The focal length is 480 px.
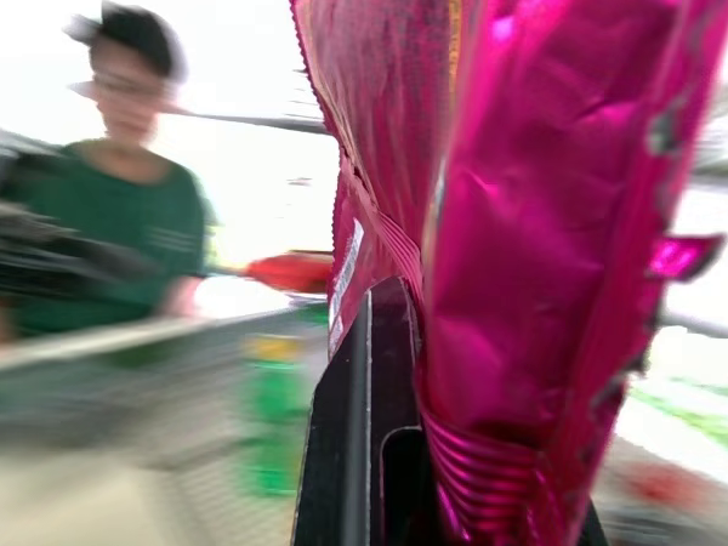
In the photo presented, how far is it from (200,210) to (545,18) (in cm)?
104.1

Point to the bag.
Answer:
[529,289]

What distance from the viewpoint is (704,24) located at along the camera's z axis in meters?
0.05

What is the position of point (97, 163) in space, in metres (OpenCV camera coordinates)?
(-0.499, -0.206, 0.895)

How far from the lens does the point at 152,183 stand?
939mm

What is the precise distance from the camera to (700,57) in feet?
0.15

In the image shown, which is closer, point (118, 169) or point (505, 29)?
point (505, 29)

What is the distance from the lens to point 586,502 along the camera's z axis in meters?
0.06

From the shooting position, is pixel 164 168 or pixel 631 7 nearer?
pixel 631 7

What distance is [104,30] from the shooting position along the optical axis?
0.82m

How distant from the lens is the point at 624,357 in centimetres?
5.3

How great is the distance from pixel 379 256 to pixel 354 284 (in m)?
0.03

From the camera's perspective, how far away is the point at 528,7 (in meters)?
0.05

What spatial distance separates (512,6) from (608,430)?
4.9 centimetres

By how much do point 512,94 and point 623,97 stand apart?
0.038ft

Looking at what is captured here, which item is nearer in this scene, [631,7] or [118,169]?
[631,7]

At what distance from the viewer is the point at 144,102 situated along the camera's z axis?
876 millimetres

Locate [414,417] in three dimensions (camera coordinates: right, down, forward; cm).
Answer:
(0.6, 1.8, 6.1)
